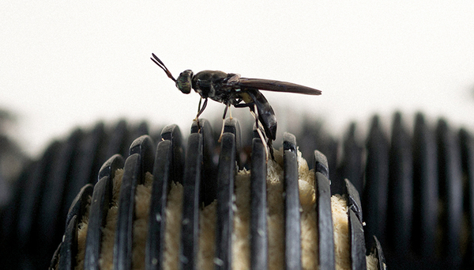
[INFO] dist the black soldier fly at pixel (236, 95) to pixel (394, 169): 0.029 m
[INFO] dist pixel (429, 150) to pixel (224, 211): 0.044 m
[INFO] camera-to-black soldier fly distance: 0.055 m
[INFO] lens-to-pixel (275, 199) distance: 0.037 m
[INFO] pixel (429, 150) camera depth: 0.066 m
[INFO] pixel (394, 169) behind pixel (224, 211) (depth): 0.032 m
